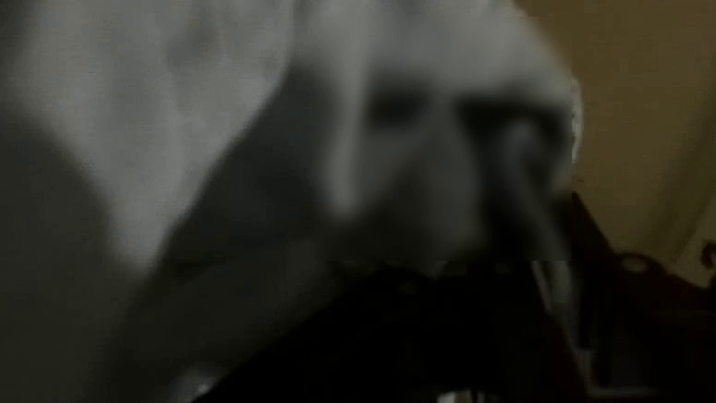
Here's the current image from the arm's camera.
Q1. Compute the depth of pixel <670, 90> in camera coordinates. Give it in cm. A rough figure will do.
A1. 44

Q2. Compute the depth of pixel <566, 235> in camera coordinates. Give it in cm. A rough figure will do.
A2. 15

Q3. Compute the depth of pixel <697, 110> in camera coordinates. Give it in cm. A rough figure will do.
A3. 44

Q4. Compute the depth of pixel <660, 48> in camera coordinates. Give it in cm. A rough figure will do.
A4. 44

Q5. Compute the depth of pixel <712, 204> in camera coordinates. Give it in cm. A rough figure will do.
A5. 46

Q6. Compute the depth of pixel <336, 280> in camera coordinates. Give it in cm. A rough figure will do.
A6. 15

